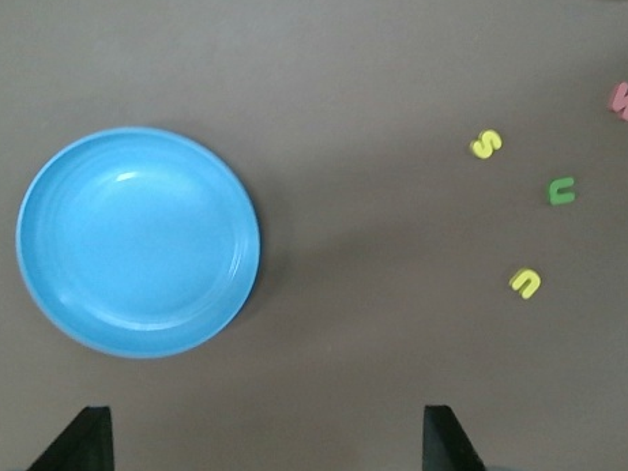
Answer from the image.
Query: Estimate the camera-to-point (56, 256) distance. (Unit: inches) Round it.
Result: About 17 inches.
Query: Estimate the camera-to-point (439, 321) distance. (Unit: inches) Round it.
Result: About 20 inches.
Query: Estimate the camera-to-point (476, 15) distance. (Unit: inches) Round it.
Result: About 18 inches.
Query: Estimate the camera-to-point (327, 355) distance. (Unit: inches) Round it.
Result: About 20 inches.
